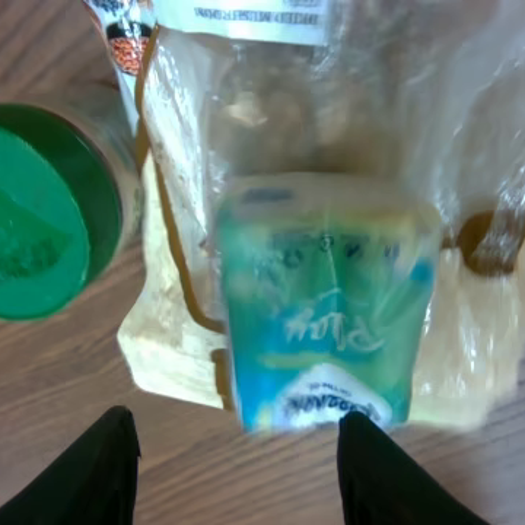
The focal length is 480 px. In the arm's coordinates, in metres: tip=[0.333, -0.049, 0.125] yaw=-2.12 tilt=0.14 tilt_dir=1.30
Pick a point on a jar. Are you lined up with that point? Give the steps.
Jar: at (13, 190)
Where the gripper would land: (288, 208)
Error right in the image ~ -0.074 m
Error up in the image ~ 0.031 m
Image right, in the arm's axes = (cos(yaw), sin(yaw)) = (cos(-2.12), sin(-2.12)) = (-0.522, -0.853)
Image up, in the arm's axes = (-sin(yaw), cos(yaw)) = (0.853, -0.522)
Move = error right * image right + error up * image up = -0.074 * (-0.522, -0.853) + 0.031 * (0.853, -0.522) = (0.065, 0.047) m
Target = tip + move = (0.333, -0.049) + (0.065, 0.047) = (0.398, -0.002) m
Length of the move = sqrt(0.065**2 + 0.047**2) = 0.080 m
Lined up (within 0.02 m)? 0.080 >= 0.02, so no
